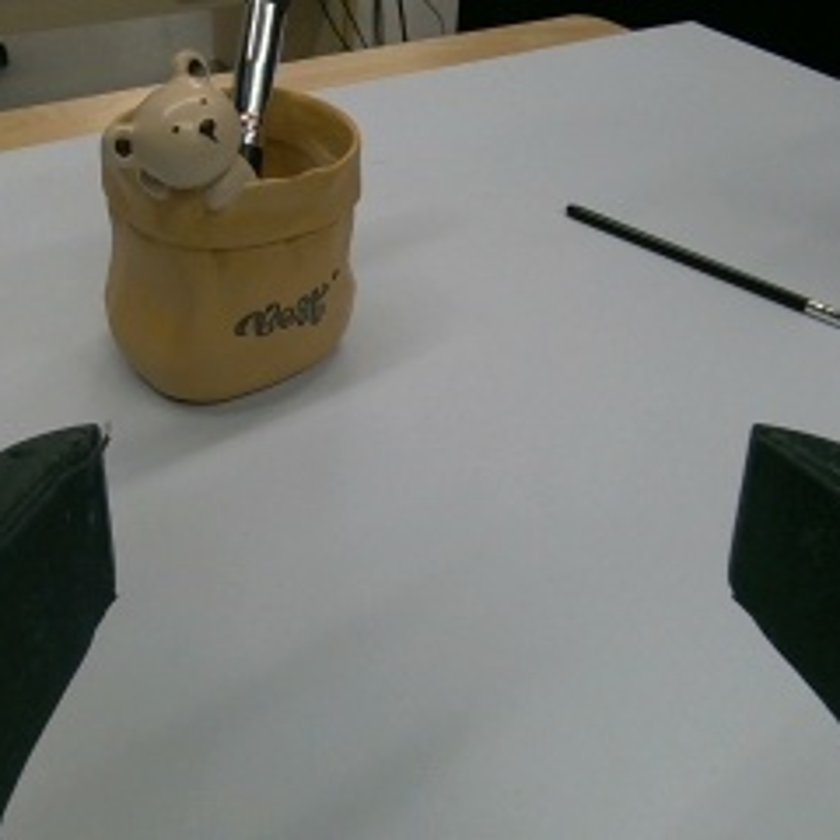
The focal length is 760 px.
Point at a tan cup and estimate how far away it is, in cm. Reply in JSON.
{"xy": [225, 278], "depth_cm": 22.1}
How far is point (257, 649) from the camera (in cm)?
19.3
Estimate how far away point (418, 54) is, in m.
0.57
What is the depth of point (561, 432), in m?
0.26
